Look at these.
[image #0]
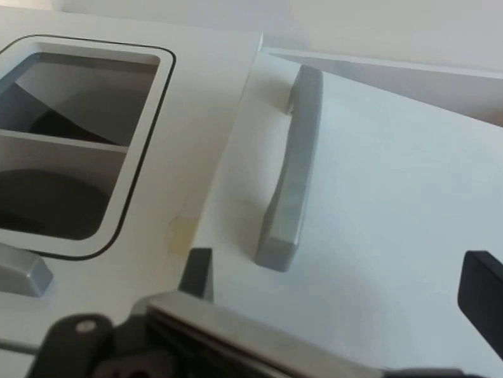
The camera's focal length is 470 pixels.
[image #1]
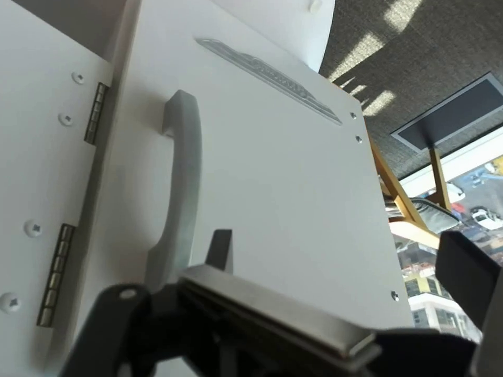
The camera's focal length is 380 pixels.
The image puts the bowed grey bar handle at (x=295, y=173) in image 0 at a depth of 187 millimetres.
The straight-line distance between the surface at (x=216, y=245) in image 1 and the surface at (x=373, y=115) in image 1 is 1446 millimetres.
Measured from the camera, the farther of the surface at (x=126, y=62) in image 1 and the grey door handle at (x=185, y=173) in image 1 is the surface at (x=126, y=62) in image 1.
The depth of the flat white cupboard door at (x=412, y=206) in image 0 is 221 millimetres.
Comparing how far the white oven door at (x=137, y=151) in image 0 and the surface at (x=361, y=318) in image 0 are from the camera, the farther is the white oven door at (x=137, y=151) in image 0.
